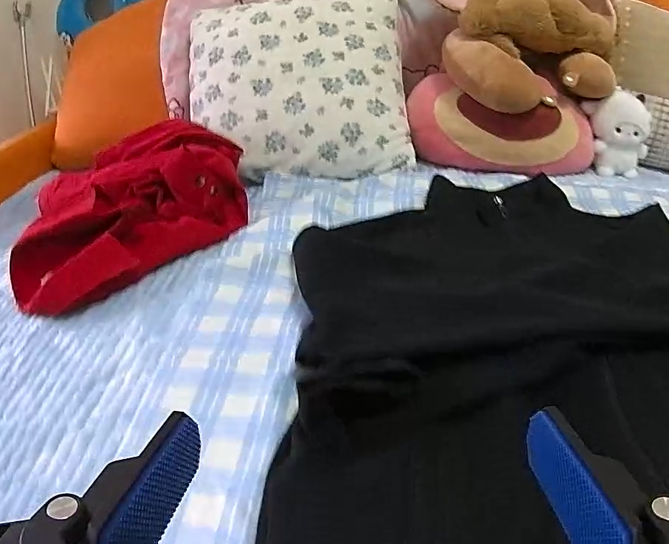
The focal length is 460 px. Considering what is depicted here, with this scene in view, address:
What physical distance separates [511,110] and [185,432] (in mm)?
711

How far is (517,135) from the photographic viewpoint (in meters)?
0.682

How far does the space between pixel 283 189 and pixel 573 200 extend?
45.4 cm

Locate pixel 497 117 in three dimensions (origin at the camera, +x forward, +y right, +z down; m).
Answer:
(0.682, 0.262, -0.255)

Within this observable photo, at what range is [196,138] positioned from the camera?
2.210 ft

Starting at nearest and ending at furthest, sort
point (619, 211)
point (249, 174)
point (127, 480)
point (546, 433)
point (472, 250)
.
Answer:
point (127, 480) → point (546, 433) → point (472, 250) → point (619, 211) → point (249, 174)

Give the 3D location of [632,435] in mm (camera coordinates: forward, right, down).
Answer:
(249, 204, 111)

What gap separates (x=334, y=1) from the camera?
0.738 m

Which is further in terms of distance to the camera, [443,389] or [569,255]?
[569,255]

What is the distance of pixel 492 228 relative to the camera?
0.536m

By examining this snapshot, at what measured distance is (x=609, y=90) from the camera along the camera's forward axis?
2.189 ft

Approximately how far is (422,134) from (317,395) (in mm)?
588

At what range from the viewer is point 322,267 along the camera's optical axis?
0.439m

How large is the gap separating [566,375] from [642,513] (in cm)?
27.0

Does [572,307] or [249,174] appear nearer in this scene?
[572,307]

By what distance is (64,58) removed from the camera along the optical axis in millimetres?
1077

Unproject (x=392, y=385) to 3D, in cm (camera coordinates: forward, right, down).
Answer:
(30.5, 4.0, 7.8)

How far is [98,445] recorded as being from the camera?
1.105 ft

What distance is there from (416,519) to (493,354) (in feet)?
0.441

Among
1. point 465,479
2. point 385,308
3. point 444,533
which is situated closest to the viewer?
point 444,533

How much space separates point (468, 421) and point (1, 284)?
2.218 feet

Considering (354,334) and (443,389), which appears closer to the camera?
(443,389)

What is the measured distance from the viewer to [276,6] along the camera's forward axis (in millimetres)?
731
